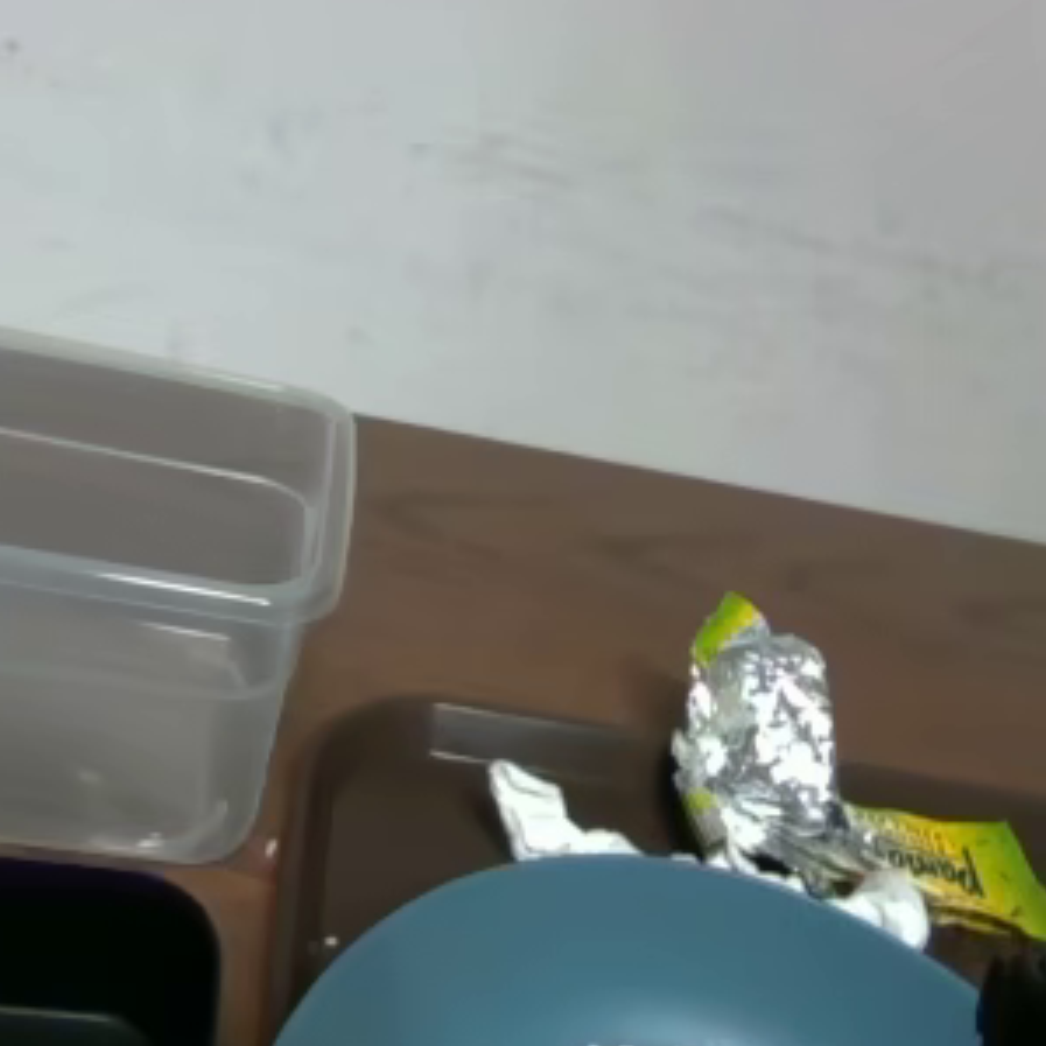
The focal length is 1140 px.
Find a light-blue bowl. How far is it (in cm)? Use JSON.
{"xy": [564, 953], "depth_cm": 28.6}
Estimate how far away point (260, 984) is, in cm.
29.1
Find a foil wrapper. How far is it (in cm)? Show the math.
Location: (760, 778)
Opposite edges: (681, 772), (835, 726)
Apparent span = √((835 − 681)² + (772 − 726)²) = 161 px
Real span ≈ 5.3 cm
Distance from the camera = focal length × real span / apparent span = 1140 × 5.3 / 161 = 37.5 cm
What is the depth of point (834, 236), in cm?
58.1
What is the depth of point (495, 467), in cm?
60.2
